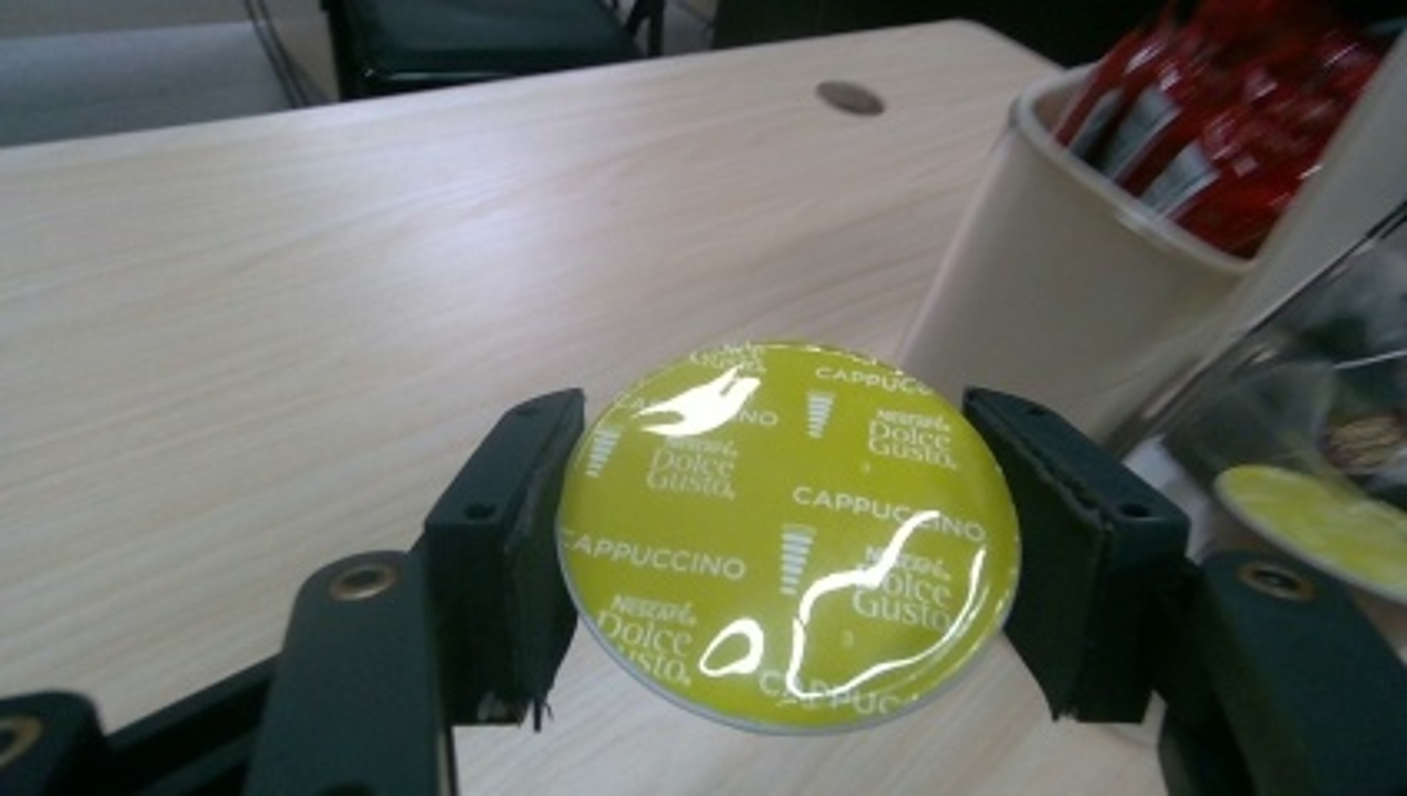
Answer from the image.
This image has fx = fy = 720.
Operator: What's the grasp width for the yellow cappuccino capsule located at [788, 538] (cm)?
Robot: 5.0 cm
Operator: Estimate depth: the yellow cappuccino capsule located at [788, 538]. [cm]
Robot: 7.8 cm
